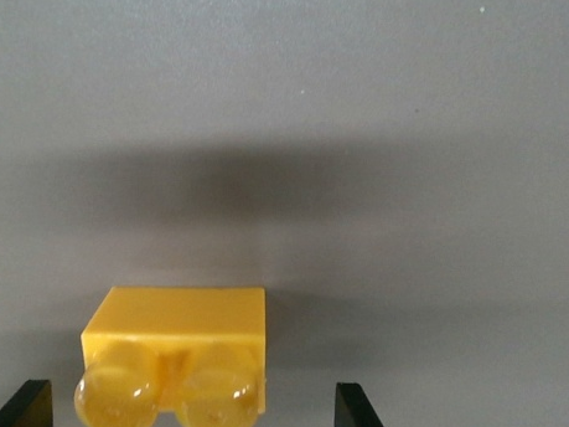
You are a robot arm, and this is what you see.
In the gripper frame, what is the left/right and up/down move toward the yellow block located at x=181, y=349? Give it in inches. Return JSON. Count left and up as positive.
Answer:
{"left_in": 0.2, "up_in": 0.7}
